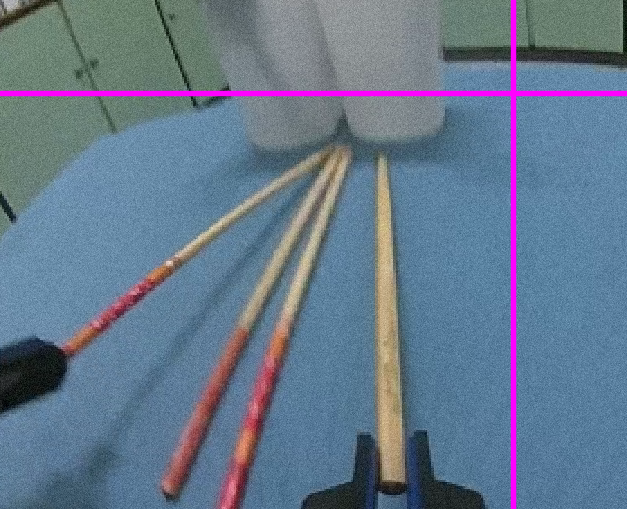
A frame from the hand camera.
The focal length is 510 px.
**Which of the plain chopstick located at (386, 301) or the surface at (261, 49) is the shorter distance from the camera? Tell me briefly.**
It's the plain chopstick located at (386, 301).

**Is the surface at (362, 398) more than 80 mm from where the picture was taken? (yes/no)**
yes

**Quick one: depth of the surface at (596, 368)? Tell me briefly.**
It's roughly 156 mm from the lens.

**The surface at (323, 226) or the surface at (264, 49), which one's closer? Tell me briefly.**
Going with the surface at (323, 226).

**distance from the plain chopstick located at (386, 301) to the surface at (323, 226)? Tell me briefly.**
I'd say 85 mm.

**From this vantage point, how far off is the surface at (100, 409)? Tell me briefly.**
Close to 212 mm.

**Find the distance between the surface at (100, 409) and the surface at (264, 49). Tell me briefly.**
About 232 mm apart.

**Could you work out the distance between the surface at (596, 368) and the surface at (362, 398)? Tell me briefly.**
Roughly 87 mm.

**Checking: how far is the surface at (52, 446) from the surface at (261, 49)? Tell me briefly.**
approx 258 mm

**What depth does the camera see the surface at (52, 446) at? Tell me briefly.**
Roughly 202 mm.

